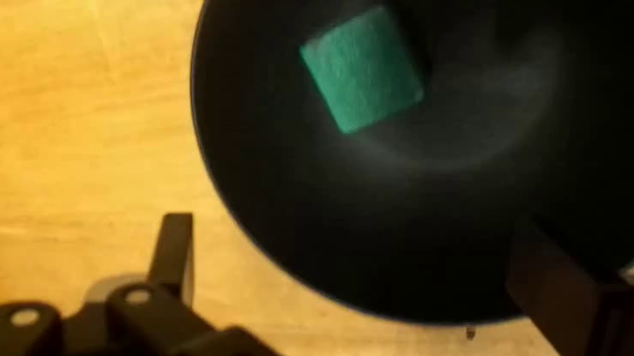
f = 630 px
What's the camera's distance to the black bowl?
Answer:
9.3 inches
More than 3 inches wide: is that true of the green block? Reply YES or NO.
Answer:
NO
How far off is the green block from whoever took this picture?
Answer:
10.4 inches
